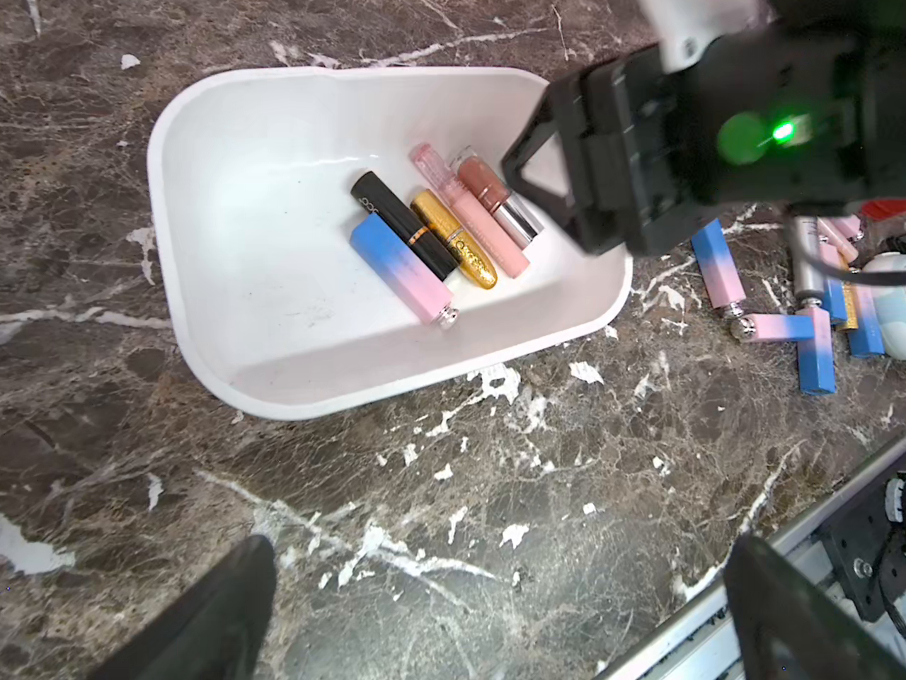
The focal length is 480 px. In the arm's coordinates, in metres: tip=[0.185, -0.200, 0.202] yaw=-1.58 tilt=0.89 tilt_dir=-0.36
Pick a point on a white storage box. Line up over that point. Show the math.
White storage box: at (301, 339)
Going straight down, the gripper lands at: (364, 506)
Error right in the picture ≈ -0.044 m
Error up in the picture ≈ 0.084 m
Picture right, in the arm's axes = (cos(yaw), sin(yaw)) = (cos(-1.58), sin(-1.58)) = (-0.009, -1.000)
Picture up, in the arm's axes = (-sin(yaw), cos(yaw)) = (1.000, -0.009)
Move = error right × picture right + error up × picture up = -0.044 × (-0.009, -1.000) + 0.084 × (1.000, -0.009) = (0.084, 0.043) m
Target = tip + move = (0.185, -0.200) + (0.084, 0.043) = (0.269, -0.157) m
Distance to move = √(0.084² + 0.043²) = 0.094 m
Lined up already (within 0.02 m)? 0.094 ≥ 0.02, so no
